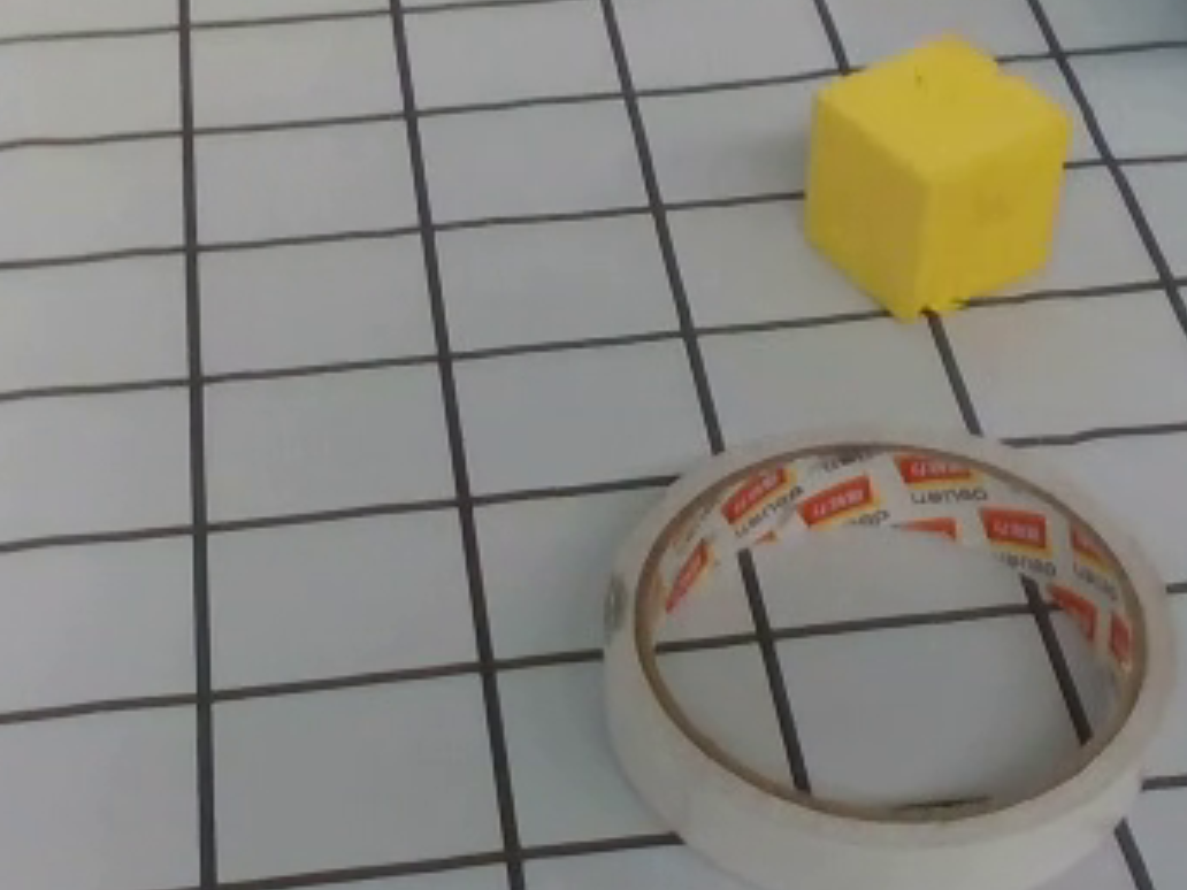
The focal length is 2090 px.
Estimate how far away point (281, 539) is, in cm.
39.8
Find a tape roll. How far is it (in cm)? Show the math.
Location: (971, 853)
Endpoints: (605, 670), (1171, 670)
Apparent size = 1171 - 605 = 566 px
Real size ≈ 9.4 cm
Distance from the camera = focal length * real size / apparent size = 2090 * 9.4 / 566 = 34.7 cm
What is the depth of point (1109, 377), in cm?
42.4
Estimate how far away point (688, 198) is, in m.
0.465
